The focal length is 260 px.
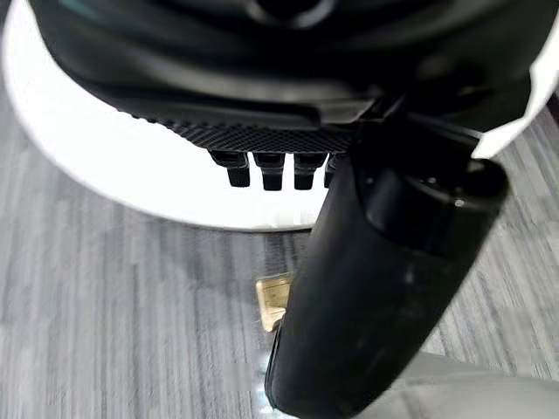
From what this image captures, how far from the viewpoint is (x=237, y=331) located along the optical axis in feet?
2.014

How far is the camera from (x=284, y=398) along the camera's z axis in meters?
0.080

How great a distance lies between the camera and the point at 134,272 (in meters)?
0.658

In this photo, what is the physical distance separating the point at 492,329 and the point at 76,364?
94.6cm

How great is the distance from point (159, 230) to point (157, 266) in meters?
0.092

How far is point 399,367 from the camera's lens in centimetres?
6.2

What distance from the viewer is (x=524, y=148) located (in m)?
0.744

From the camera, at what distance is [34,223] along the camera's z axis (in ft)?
2.309

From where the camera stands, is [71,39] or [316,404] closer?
[71,39]

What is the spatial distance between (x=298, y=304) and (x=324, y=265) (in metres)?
0.015

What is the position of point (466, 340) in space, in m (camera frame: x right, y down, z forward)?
(0.390, 0.270, 0.599)

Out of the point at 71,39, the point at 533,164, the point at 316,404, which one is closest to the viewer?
the point at 71,39

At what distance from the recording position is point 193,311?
629 mm

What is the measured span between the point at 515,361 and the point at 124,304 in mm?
902

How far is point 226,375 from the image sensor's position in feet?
1.927

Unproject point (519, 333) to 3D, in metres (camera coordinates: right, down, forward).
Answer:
(0.511, 0.258, 0.601)

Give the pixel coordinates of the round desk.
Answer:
(96, 166)
